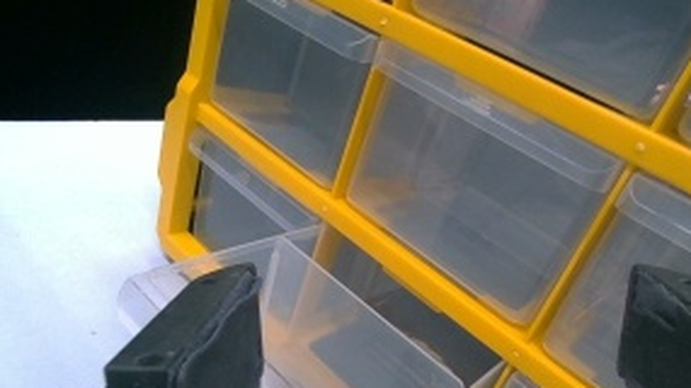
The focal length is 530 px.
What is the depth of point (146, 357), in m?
0.068
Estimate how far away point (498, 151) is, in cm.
21.6
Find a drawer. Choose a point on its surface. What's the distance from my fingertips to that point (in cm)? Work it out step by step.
Where the fingertips would meet: at (438, 302), depth ≈ 11.2 cm
Drawer: at (478, 183), depth ≈ 22.4 cm
Ahead = object depth - fingertip depth = 22.4 - 11.2 = 11.2 cm
Right of the fingertips ≈ 2.6 cm
Down from the fingertips ≈ -4.2 cm
Total distance = √(ahead² + right² + down²) = √(11.2² + 2.6² + (-4.2)²) = 12.2 cm
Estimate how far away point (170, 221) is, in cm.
35.8
